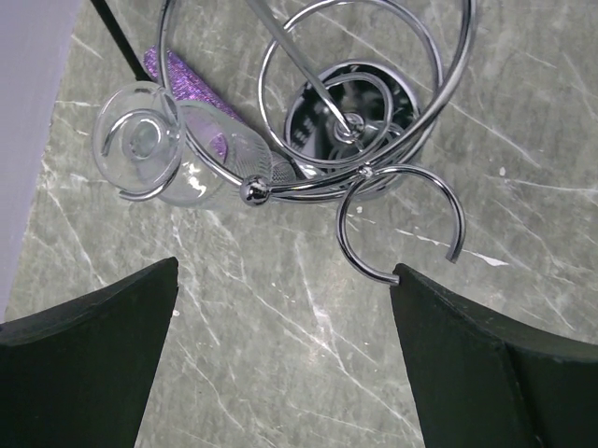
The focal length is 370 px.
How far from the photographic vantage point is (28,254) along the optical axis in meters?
0.519

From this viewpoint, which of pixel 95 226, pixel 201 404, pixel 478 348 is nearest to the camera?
pixel 478 348

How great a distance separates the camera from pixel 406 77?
14.81 inches

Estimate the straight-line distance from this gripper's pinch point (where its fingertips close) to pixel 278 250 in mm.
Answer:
267

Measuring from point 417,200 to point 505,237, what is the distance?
3.54 inches

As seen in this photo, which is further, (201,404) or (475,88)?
(201,404)

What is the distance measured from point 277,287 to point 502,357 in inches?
14.04

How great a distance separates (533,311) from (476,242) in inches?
3.25

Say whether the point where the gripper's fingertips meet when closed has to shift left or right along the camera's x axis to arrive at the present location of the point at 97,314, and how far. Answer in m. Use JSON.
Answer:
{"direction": "left", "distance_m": 0.044}

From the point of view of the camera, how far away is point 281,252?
414 mm

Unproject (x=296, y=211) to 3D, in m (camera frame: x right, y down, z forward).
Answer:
(-0.001, -0.017, 0.410)

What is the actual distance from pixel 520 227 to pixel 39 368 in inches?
15.13

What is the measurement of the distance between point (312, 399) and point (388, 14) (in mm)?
424

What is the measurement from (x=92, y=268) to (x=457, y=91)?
1.616ft

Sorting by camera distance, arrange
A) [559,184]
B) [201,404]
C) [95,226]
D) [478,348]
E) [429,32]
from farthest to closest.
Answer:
[95,226] → [201,404] → [429,32] → [559,184] → [478,348]

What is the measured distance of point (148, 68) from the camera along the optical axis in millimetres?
425

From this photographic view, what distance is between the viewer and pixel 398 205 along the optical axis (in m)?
0.379

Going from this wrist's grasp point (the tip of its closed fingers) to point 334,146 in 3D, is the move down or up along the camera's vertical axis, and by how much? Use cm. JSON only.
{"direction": "up", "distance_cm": 10.1}

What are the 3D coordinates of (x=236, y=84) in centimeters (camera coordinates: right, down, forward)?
(-7.2, -16.7, 42.9)

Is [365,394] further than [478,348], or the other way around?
[365,394]

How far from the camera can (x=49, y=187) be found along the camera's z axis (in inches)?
20.00

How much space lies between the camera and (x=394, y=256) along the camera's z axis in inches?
14.98

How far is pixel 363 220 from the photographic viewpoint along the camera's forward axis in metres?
0.389

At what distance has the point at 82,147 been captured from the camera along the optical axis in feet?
1.614

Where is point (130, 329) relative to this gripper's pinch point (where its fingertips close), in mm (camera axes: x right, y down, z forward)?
(-44, 13, -42)

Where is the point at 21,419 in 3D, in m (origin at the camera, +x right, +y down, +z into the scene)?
(-0.052, 0.036, 0.068)

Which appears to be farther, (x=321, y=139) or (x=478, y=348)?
(x=321, y=139)
